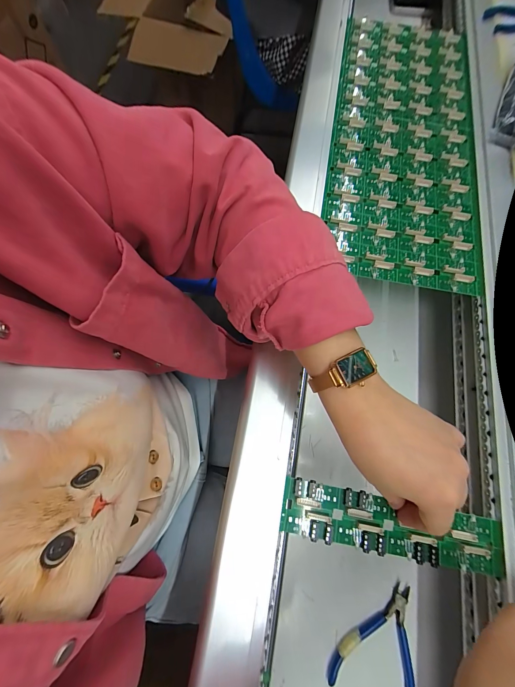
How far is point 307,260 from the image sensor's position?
0.630 ft

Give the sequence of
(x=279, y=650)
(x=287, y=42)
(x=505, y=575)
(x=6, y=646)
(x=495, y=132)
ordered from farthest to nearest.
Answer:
(x=287, y=42) → (x=495, y=132) → (x=279, y=650) → (x=505, y=575) → (x=6, y=646)

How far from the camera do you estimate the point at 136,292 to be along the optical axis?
0.20 metres

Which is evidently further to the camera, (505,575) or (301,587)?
(301,587)

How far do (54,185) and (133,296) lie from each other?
0.233 feet

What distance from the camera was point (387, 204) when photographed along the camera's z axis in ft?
1.12

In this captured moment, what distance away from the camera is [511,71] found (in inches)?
14.90

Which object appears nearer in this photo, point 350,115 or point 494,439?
point 494,439

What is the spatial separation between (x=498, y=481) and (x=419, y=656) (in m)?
0.20

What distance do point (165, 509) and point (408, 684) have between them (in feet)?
0.94

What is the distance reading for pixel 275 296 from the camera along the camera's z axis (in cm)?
19.9

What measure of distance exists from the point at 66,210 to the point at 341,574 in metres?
0.43

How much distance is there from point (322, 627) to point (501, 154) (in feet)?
1.96

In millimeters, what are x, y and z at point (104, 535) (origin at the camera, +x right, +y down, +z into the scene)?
(-107, 135, 202)

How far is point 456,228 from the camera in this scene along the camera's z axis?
33.4 cm

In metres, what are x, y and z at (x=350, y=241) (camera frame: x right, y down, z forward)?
(0.106, -0.116, 0.329)

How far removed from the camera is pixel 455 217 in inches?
13.31

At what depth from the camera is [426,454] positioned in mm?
177

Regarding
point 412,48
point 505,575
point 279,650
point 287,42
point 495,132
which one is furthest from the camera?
point 287,42

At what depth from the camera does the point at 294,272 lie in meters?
0.19

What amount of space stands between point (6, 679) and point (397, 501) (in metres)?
0.25

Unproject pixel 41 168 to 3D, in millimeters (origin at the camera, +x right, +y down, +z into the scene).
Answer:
(-103, -83, 137)

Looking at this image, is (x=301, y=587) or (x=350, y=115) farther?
(x=350, y=115)
